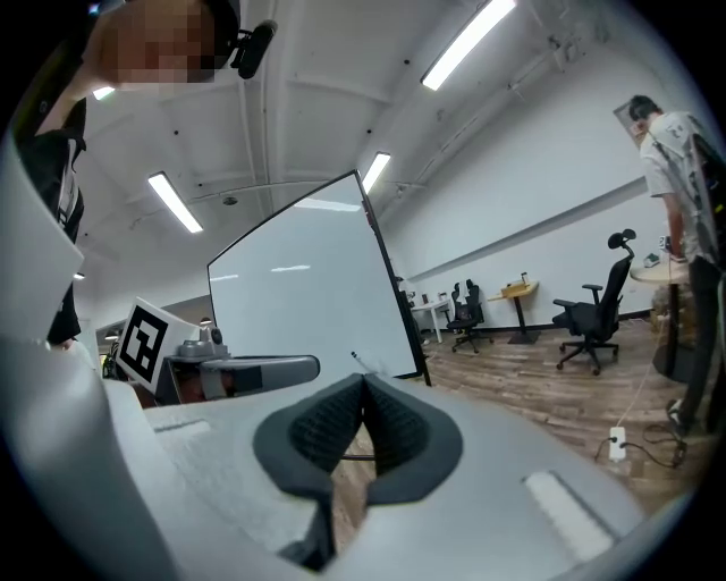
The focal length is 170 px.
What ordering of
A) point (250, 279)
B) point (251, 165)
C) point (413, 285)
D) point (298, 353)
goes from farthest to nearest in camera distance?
point (413, 285)
point (251, 165)
point (250, 279)
point (298, 353)

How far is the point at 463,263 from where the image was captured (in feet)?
9.395

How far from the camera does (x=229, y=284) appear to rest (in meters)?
0.888

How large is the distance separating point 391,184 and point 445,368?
10.989 feet

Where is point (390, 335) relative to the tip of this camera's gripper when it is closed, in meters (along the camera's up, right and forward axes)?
(-0.122, 0.106, 0.523)

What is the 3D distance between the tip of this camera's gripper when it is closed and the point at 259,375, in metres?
0.081

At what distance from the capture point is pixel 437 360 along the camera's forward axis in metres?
2.384

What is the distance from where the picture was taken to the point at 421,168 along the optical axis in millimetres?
2781

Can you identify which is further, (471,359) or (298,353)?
(471,359)

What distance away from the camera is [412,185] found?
302.8cm

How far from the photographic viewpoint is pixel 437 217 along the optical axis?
10.085 ft

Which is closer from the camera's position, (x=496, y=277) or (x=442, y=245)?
(x=496, y=277)

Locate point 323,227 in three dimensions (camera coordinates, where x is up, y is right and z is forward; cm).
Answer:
(26.8, -17.7, 71.2)

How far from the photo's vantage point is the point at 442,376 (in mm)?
1887

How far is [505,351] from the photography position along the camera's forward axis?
180.7 centimetres

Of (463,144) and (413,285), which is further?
(413,285)

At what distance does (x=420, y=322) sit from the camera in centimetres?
398.9

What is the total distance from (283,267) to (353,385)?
0.788 m

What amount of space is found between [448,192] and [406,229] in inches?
53.96

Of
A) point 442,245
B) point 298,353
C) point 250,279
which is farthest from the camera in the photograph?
point 442,245

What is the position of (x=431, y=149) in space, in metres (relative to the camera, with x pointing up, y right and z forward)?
(2.413, 1.158, 2.355)

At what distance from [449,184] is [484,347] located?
2802 millimetres

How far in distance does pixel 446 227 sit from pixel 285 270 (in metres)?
3.104

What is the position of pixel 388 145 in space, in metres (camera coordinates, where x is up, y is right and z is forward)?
(2.292, 0.384, 2.254)

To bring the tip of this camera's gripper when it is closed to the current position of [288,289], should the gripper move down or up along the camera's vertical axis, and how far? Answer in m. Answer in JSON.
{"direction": "up", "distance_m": 0.048}

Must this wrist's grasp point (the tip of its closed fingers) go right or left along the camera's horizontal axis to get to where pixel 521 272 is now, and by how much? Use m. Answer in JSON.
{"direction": "right", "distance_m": 2.275}

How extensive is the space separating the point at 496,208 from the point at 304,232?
2750mm
